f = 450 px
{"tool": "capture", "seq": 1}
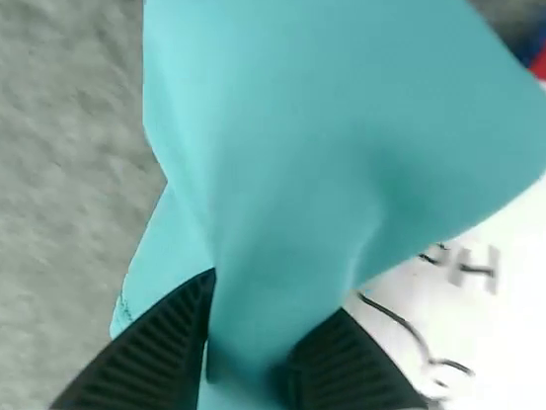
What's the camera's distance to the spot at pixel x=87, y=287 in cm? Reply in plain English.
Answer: Around 23.0 centimeters.
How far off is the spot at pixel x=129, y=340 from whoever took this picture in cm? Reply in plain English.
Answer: The depth is 9.5 centimeters.
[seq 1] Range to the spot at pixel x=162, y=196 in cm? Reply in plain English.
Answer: 20.2 centimeters or so.
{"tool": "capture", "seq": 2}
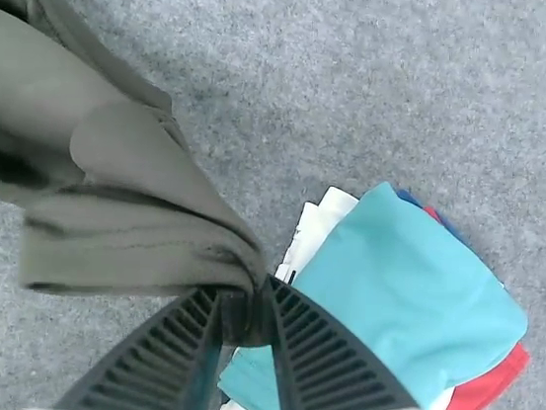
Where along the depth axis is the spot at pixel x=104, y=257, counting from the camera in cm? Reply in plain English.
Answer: I'd say 14.5 centimeters.
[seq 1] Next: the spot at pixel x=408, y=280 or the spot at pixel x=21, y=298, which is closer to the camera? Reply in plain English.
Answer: The spot at pixel x=408, y=280 is the nearer one.
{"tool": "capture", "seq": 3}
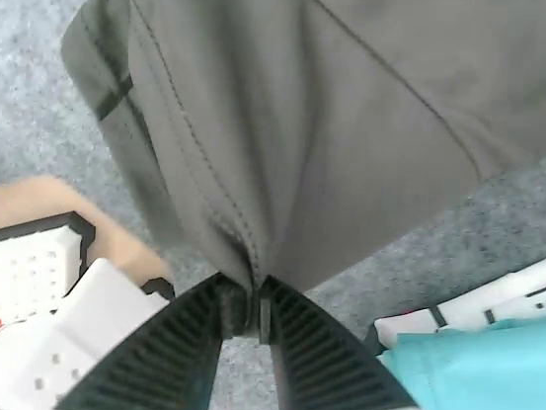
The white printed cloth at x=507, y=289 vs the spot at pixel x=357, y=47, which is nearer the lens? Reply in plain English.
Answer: That's the spot at pixel x=357, y=47.
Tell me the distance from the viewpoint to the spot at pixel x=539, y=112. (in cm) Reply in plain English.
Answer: 17.3 centimeters or so.
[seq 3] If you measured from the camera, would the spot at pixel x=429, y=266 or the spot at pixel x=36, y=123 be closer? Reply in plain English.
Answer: It looks like the spot at pixel x=36, y=123 is nearer.
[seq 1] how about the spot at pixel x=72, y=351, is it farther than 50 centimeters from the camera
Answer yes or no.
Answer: no
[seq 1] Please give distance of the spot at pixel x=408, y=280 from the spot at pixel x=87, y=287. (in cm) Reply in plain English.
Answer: That's roughly 15.8 centimeters.
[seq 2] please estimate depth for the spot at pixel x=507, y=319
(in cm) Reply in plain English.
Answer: Around 29.3 centimeters.
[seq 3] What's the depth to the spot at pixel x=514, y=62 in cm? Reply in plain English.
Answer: Maybe 16.6 centimeters.
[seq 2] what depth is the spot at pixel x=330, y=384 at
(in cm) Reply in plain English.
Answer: Depth: 8.9 centimeters.
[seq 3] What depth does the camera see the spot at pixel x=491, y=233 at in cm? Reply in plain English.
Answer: About 21.3 centimeters.
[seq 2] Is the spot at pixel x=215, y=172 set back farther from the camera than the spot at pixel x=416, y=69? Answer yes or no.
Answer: no
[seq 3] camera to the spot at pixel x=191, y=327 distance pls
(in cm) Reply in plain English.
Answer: 10.4 centimeters, roughly.
